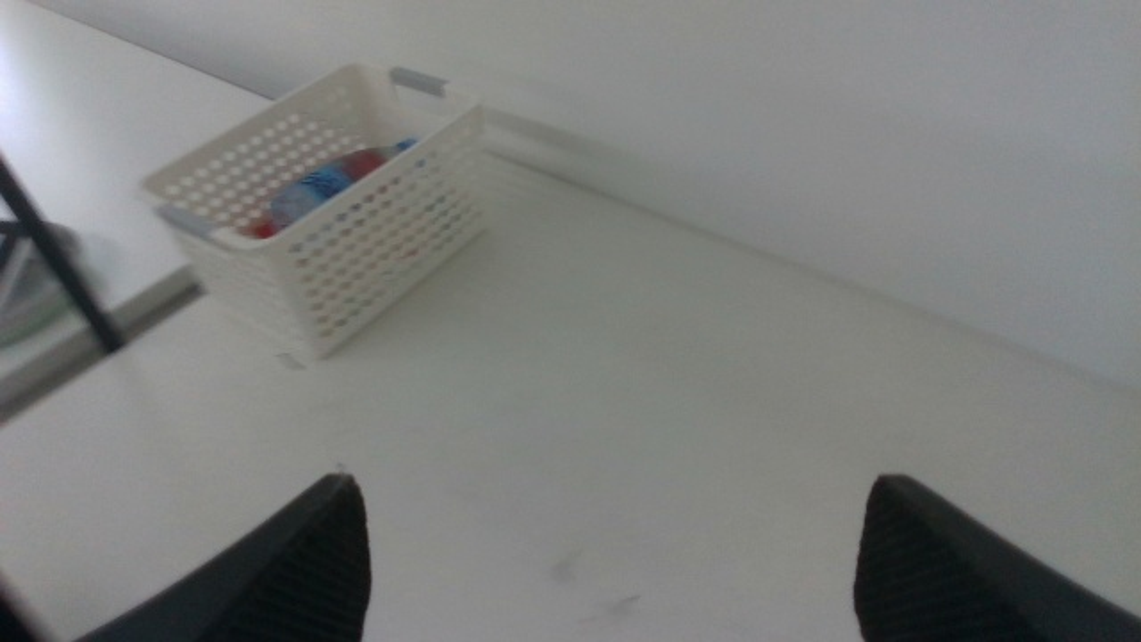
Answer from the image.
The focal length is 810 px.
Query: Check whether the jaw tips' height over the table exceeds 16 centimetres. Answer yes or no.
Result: Yes
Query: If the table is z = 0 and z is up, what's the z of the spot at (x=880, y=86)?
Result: Its height is 18.2 centimetres.
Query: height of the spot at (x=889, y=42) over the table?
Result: Its height is 21.8 centimetres.
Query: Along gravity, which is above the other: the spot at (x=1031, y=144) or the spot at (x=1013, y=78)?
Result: It's the spot at (x=1013, y=78).
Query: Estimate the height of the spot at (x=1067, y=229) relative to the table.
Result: Its height is 11.3 centimetres.
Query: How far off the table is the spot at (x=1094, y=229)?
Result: Its height is 12.0 centimetres.
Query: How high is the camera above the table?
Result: It's 50.5 centimetres up.
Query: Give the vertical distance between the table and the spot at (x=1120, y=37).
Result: Its height is 25.8 centimetres.
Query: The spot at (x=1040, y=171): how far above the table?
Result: Its height is 15.3 centimetres.
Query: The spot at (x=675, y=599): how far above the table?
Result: It's 0.0 centimetres up.
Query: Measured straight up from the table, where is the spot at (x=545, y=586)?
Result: It's 0.0 centimetres up.
